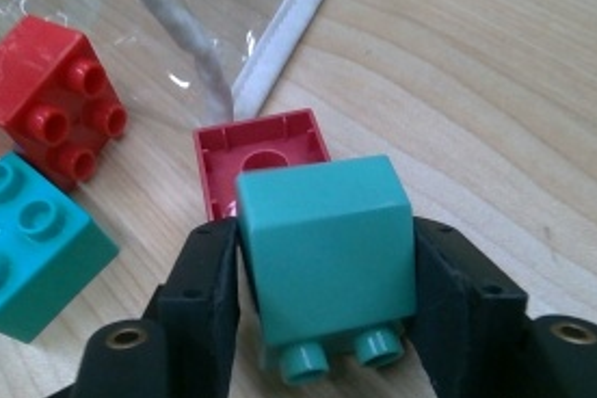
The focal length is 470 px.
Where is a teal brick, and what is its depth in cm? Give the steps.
Location: (325, 256)
Edge pixels: (252, 280), (413, 259)
Apparent span = sqrt((413 - 252)**2 + (280 - 259)**2) = 162 px
True span ~ 2.9 cm
Depth = focal length * true span / apparent span = 470 * 2.9 / 162 = 8.4 cm
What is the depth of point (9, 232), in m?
0.10
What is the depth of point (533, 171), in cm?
12.7
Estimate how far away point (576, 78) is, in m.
0.14
